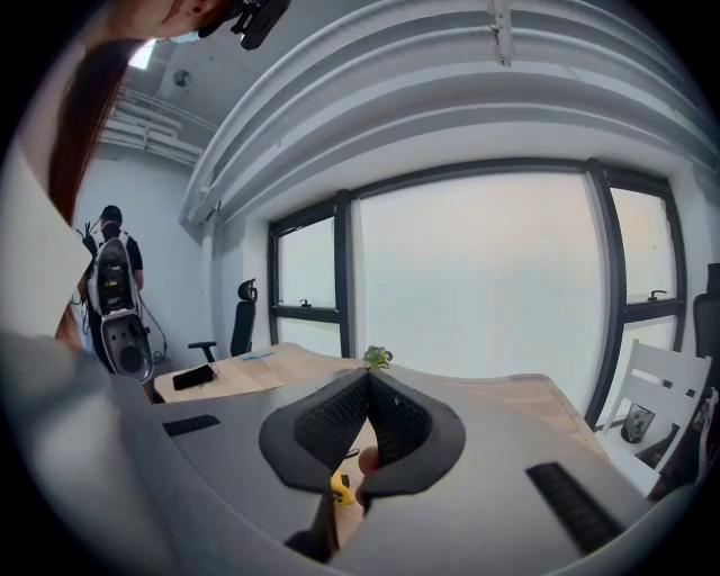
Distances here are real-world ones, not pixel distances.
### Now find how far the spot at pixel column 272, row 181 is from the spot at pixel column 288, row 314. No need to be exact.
Just about 114 cm.

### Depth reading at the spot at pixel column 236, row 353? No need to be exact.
I'd say 105 cm.

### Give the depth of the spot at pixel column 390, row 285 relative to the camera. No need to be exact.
Close to 106 cm.

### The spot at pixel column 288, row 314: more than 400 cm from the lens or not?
No.

